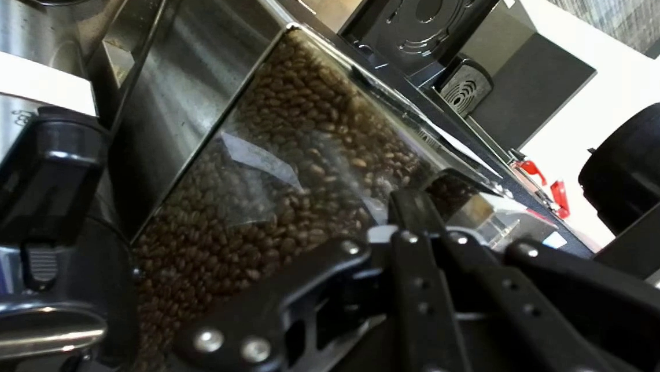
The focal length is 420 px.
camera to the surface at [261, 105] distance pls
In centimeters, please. 25.9
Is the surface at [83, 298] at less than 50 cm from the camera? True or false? true
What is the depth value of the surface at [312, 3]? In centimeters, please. 55.9
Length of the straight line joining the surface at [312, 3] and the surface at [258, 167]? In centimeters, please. 38.6
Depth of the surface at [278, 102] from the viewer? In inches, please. 9.8
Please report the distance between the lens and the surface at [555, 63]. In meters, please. 0.836
